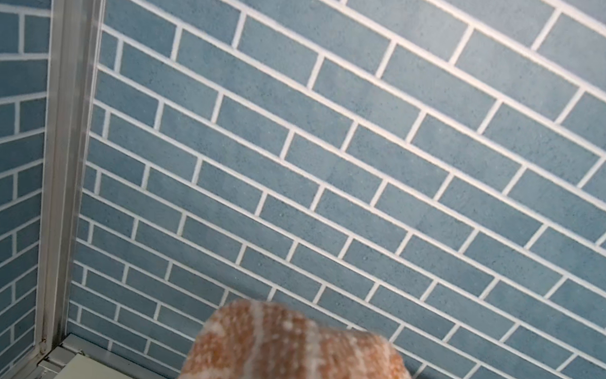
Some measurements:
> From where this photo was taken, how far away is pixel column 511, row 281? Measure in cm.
42.6cm
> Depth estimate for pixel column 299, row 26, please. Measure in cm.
38.2cm
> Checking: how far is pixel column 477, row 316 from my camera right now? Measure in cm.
45.1cm
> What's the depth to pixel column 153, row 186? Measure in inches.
18.9in
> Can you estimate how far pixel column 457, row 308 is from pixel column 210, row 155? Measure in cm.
38.0cm
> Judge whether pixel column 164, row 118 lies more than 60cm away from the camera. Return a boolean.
False
